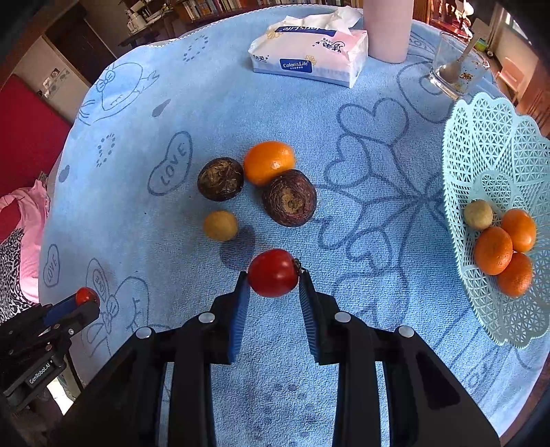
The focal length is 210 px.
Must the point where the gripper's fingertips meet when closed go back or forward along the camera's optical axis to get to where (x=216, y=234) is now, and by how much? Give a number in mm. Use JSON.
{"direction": "forward", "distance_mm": 28}

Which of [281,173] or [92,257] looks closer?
[281,173]

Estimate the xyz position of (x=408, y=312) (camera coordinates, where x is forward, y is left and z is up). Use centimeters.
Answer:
(12.2, -9.9, -6.3)

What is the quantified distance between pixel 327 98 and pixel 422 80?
0.141m

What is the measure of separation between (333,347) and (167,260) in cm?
16.8

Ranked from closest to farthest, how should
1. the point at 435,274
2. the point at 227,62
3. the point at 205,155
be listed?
1. the point at 435,274
2. the point at 205,155
3. the point at 227,62

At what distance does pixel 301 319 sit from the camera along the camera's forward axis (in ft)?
0.466

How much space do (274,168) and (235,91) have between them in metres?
0.143

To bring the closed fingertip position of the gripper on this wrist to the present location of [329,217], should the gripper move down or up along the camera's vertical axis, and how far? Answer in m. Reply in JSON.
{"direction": "up", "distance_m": 0.042}

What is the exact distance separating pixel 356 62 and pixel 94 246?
0.395 meters

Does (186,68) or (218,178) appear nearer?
(218,178)

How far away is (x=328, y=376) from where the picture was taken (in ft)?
0.411

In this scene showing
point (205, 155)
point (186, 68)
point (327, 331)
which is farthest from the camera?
point (186, 68)

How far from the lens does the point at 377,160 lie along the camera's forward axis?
15.6cm

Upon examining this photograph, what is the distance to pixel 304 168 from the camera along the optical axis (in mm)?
172

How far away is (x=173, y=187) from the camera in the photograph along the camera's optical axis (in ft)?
0.661

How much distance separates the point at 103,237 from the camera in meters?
0.214

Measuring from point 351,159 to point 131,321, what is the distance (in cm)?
26.9

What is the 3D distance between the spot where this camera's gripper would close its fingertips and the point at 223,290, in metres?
0.054

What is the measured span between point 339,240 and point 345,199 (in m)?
0.033

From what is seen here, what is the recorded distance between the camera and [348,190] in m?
0.158

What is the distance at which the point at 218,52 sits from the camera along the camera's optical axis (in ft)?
0.839

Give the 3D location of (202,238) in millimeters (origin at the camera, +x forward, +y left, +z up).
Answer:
(178, 61, -11)

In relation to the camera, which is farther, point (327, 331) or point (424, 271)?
point (424, 271)

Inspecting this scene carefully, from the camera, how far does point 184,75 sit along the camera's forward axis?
26.0cm

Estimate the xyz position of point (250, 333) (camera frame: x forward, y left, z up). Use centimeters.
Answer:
(14.8, 1.7, -8.3)

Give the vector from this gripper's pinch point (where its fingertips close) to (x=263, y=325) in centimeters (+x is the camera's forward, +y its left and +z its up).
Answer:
(1.8, 0.8, -3.9)
